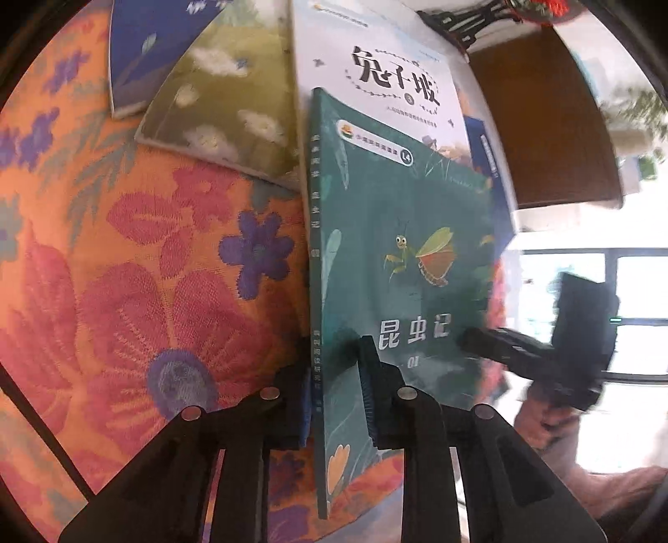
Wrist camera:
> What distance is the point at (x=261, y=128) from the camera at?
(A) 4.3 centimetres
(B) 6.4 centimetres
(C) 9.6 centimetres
(C) 9.6 centimetres
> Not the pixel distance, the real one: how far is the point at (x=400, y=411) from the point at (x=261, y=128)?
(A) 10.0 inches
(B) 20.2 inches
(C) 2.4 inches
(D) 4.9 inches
(D) 4.9 inches
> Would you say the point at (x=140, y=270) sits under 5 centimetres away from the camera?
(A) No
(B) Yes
(A) No
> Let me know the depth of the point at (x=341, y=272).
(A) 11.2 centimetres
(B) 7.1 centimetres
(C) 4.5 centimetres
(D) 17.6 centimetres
(A) 11.2 centimetres
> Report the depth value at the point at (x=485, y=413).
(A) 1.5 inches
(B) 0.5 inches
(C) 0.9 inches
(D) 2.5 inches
(D) 2.5 inches
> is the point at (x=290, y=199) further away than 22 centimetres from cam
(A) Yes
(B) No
(B) No
